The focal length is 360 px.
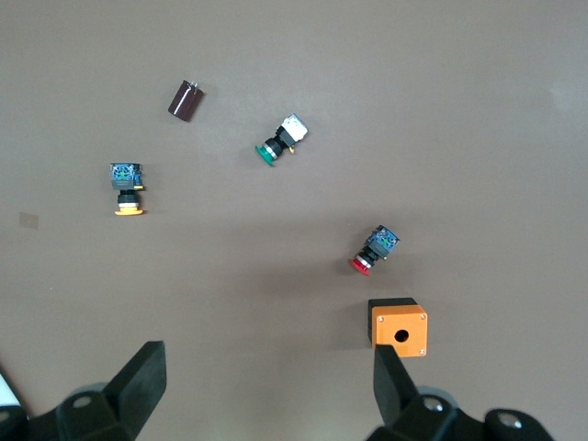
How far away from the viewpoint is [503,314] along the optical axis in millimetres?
599

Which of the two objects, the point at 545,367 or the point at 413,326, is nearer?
the point at 413,326

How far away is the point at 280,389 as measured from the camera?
0.621m

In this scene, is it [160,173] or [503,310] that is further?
[503,310]

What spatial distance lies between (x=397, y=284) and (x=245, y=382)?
313 mm

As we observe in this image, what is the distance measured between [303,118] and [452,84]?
23.0cm

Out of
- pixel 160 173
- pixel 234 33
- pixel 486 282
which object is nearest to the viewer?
pixel 234 33

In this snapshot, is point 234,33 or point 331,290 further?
point 331,290

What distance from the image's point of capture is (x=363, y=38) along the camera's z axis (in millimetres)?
519

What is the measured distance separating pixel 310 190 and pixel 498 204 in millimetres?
302

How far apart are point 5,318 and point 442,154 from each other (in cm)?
76.7

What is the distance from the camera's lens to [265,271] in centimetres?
58.3

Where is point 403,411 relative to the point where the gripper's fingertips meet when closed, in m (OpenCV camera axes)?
(0.044, -0.002, -0.056)

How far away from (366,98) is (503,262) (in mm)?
349

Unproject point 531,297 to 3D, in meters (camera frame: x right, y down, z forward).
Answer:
(0.397, 0.127, 0.594)

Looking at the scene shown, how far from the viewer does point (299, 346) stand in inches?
23.90

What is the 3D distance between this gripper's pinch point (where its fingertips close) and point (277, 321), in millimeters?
448

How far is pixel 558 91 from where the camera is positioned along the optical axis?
53.5 centimetres

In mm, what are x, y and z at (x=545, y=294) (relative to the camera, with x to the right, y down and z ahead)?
(419, 122, 593)

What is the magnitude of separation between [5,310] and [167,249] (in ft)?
0.977

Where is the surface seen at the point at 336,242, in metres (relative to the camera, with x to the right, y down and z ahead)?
(0.065, 0.032, 0.574)

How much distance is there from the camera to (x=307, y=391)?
0.622 meters

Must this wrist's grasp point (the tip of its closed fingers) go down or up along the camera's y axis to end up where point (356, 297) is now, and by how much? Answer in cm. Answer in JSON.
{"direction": "down", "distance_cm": 6.5}

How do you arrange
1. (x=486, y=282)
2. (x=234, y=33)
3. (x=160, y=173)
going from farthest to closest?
(x=486, y=282), (x=160, y=173), (x=234, y=33)

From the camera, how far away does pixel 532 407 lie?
630 millimetres

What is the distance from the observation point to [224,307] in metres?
0.593

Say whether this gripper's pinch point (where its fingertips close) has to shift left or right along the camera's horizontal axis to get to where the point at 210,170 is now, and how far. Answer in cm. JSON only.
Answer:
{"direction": "left", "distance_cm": 12.2}
